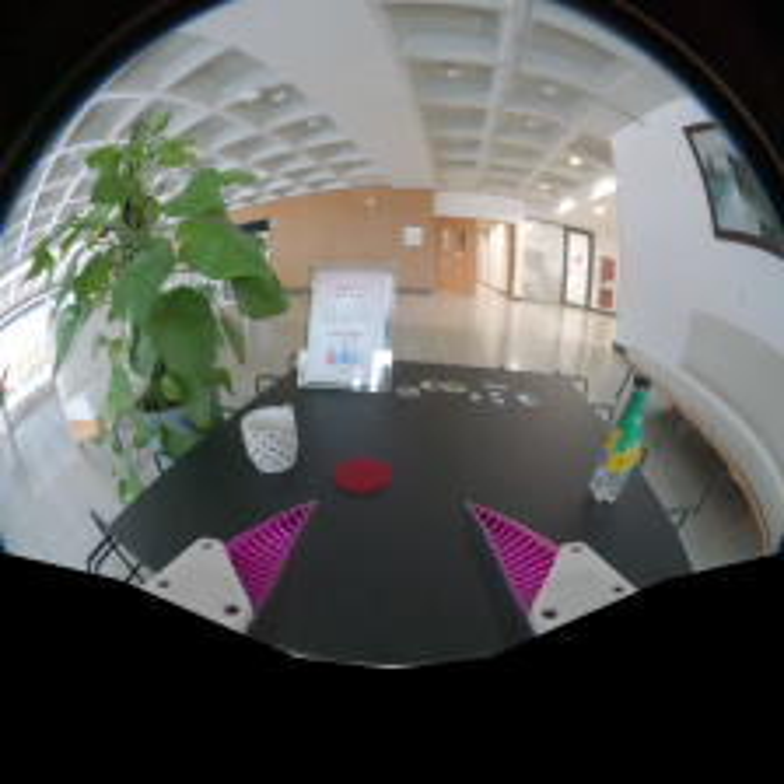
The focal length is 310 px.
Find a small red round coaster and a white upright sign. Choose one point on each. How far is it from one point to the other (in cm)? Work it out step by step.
Small red round coaster: pixel (362, 474), depth ≈ 47.0 cm
White upright sign: pixel (348, 330), depth ≈ 77.6 cm
Gap in the image plane ≈ 29.4 cm
Depth gap = 77.6 − 47.0 = 30.6 cm
Distance = √(gap in the image plane² + depth gap²) = √(29.4² + 30.6²) = 42.4 cm
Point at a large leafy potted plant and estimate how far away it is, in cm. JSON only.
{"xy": [159, 281], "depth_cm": 38.8}
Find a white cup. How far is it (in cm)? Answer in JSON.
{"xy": [271, 439], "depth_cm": 43.2}
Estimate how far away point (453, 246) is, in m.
7.08
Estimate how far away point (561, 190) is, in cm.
514.9
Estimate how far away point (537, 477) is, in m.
0.46
